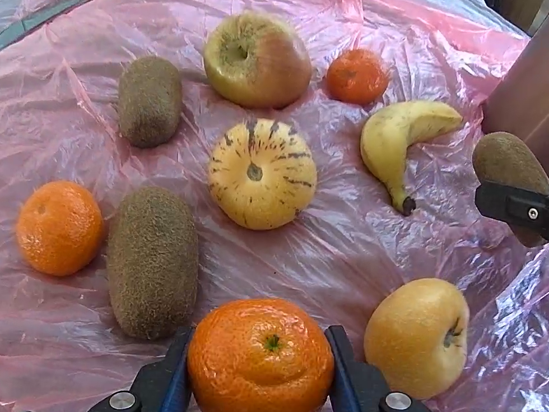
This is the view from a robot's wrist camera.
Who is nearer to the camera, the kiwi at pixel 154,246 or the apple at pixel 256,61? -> the kiwi
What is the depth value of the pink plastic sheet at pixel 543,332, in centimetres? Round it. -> 15 cm
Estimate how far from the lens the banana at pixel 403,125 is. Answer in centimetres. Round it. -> 19 cm
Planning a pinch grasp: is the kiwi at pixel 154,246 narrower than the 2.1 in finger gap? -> yes
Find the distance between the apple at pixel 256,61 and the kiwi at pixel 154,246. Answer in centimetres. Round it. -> 13 cm
